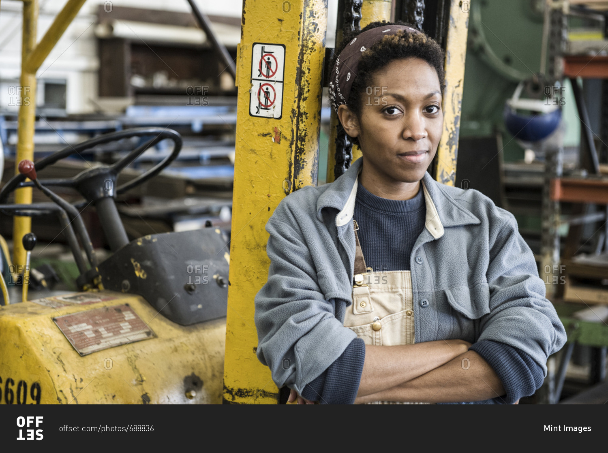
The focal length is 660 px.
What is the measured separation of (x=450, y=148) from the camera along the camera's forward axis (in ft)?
5.89

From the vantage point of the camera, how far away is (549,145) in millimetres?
3820

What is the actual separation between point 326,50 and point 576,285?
106 inches

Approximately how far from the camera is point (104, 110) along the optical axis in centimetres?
840

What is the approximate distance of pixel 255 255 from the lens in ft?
5.25

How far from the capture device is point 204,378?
1.84 metres

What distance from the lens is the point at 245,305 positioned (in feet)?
5.34

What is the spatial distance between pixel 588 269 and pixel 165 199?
331 centimetres

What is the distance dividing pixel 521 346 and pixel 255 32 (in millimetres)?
907

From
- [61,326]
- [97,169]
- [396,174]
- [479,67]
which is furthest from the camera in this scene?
[479,67]

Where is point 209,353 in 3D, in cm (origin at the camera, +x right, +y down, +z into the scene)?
(-27, 36, 188)

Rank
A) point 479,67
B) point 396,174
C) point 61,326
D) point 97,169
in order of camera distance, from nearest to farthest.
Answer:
point 396,174, point 61,326, point 97,169, point 479,67

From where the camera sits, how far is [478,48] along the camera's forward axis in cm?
638

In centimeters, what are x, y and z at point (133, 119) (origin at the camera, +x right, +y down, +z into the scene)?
(-179, -113, 694)

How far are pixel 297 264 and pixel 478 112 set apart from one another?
221 inches

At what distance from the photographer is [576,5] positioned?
3947mm

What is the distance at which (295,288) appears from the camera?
126 cm

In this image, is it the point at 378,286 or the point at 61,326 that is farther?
the point at 61,326

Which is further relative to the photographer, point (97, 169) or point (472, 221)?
point (97, 169)

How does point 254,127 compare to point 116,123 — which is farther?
point 116,123

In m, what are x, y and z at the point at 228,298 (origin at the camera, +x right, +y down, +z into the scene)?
(-0.19, 0.18, 1.65)

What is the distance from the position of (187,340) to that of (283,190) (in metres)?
0.58

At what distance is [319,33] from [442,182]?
0.53 meters
